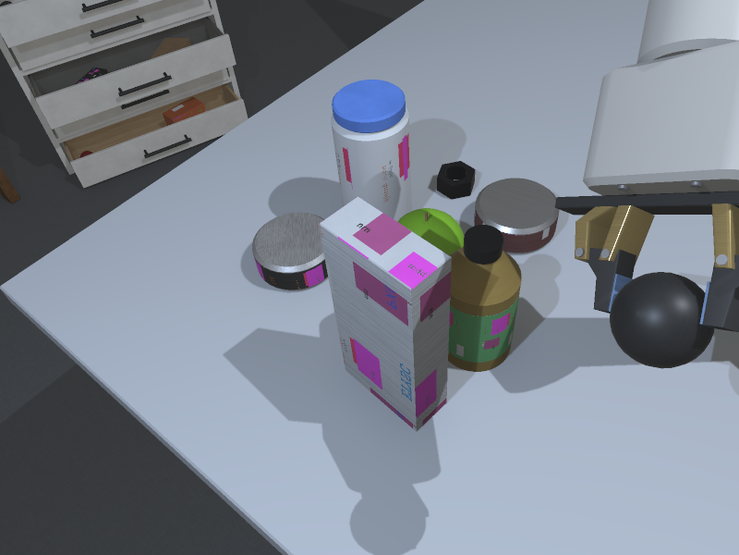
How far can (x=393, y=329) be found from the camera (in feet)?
1.47

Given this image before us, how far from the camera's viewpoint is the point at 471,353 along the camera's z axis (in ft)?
1.79

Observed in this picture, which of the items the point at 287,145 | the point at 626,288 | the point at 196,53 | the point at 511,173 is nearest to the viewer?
the point at 626,288

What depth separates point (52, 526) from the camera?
1.29 metres

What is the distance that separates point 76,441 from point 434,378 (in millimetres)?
1185

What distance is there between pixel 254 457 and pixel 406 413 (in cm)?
13.2

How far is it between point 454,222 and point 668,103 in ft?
1.12

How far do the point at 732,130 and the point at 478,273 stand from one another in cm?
25.6

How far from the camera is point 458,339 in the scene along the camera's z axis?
1.768 ft

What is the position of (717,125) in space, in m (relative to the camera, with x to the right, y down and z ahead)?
(0.137, -0.060, 0.252)

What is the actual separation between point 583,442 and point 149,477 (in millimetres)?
1083

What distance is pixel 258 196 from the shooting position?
29.31 inches

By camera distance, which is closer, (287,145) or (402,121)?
(402,121)

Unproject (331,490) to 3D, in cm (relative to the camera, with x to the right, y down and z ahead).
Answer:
(-3.0, 16.9, 50.5)

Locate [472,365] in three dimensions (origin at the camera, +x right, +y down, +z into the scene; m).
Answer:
(0.091, 0.078, 0.560)

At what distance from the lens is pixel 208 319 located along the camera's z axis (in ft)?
2.06

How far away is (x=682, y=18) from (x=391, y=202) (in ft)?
1.28

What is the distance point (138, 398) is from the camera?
57.5 cm

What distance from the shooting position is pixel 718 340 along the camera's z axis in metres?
0.57

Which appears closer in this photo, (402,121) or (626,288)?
(626,288)

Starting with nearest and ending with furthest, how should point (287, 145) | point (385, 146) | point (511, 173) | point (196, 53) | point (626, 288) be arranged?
point (626, 288) < point (385, 146) < point (511, 173) < point (287, 145) < point (196, 53)

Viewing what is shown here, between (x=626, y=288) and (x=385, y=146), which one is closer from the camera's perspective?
(x=626, y=288)

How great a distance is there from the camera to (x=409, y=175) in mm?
647
